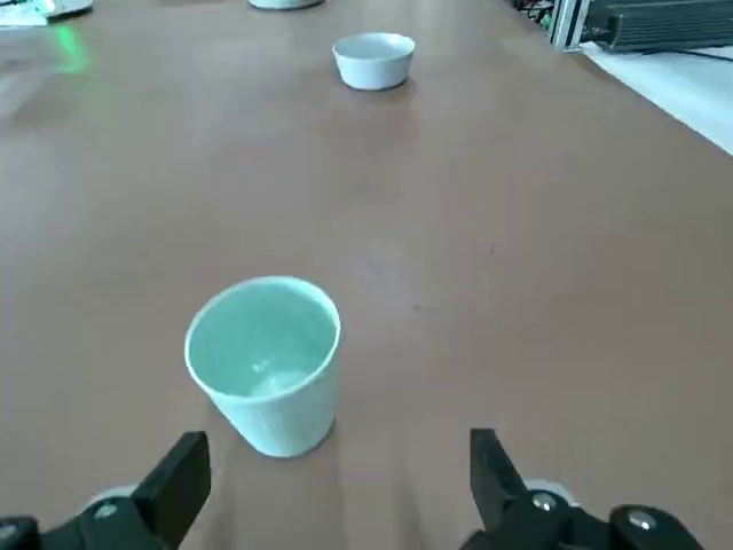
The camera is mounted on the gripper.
The lateral correction needed for the green cup @ x=266, y=364 is to the left.
Counting only the direction the gripper points, the green cup @ x=266, y=364 is ahead of the jaw tips by 12.4 centimeters.
